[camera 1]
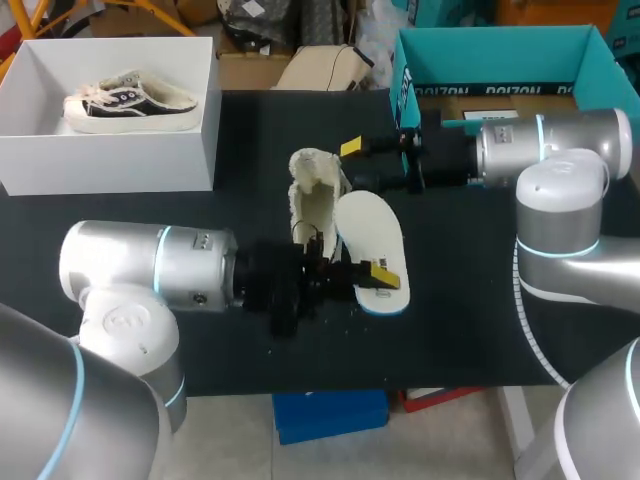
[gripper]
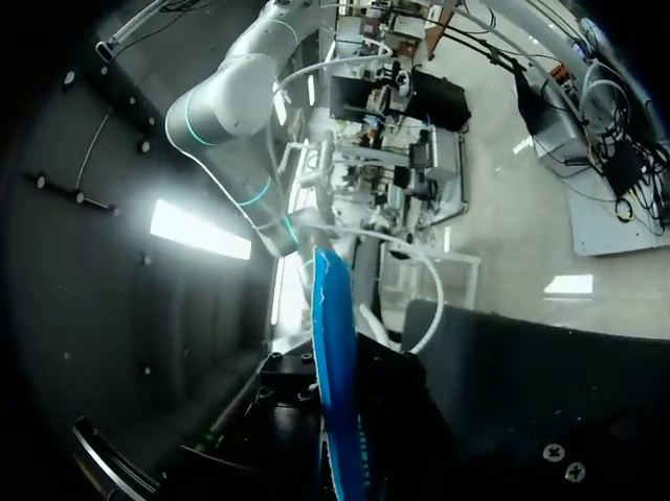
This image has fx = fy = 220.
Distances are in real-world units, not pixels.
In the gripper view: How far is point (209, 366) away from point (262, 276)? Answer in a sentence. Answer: The real-world distance between point (209, 366) and point (262, 276) is approximately 2.49 metres.
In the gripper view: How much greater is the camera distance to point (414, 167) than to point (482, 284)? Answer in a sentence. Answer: Along the viewing axis, point (414, 167) lies beyond point (482, 284) by 0.37 metres.
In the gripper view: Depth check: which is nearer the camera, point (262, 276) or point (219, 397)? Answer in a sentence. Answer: Comparing point (262, 276) and point (219, 397), the smaller distance from the camera belongs to point (219, 397).
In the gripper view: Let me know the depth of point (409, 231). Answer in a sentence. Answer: The distance from the camera to point (409, 231) is 2.76 metres.
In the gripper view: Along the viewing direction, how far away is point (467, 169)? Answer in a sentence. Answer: By my estimate, point (467, 169) is 1.47 metres from the camera.
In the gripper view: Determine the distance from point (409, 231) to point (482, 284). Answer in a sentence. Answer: From point (409, 231) to point (482, 284) it is 1.62 metres.
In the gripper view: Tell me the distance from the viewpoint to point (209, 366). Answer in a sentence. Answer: Looking through the camera, point (209, 366) is about 3.33 metres away.
